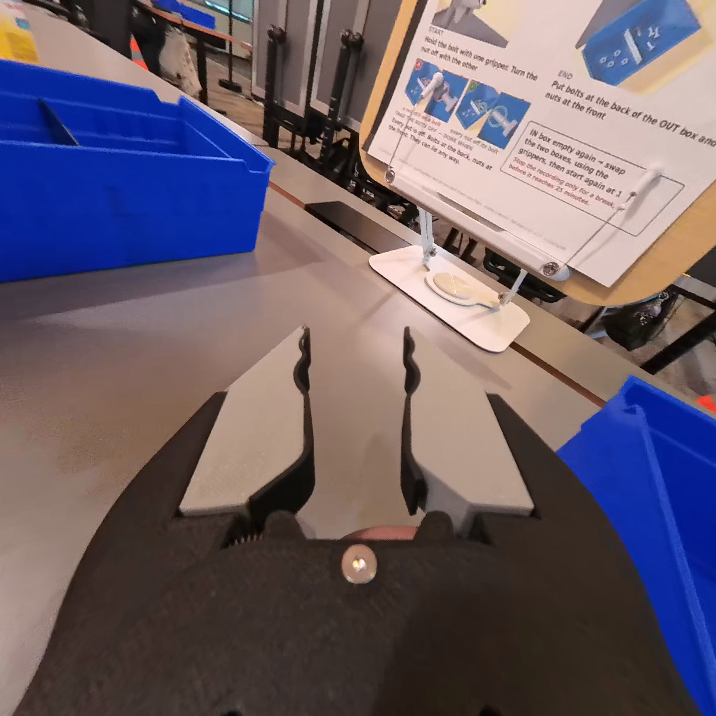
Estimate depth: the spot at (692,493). 220 millimeters
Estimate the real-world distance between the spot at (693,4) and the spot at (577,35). 63 millimeters
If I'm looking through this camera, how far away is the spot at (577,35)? 229 millimeters
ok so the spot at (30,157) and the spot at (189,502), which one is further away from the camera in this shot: the spot at (30,157)
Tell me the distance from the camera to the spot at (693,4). 195 millimeters
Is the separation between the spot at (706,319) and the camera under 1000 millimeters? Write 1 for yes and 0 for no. 1
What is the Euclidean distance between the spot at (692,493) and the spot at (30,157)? 509 millimeters
